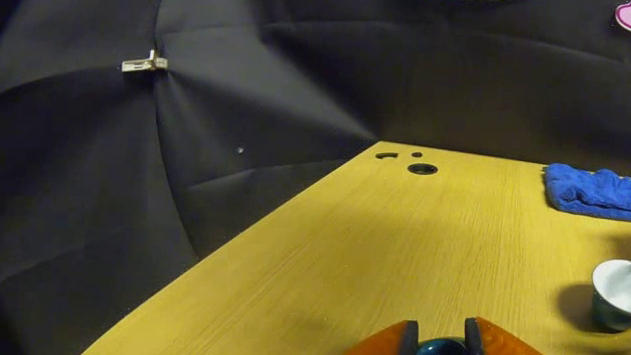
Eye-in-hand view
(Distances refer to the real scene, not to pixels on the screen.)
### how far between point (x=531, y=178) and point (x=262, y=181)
22.3 in

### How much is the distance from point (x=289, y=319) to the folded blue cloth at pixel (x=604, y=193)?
18.7 in

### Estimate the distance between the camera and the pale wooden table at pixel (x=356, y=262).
12.0 in

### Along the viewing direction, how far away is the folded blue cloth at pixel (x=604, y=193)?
13.0 in

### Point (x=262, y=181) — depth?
28.8 in

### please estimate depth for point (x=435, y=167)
21.3 in

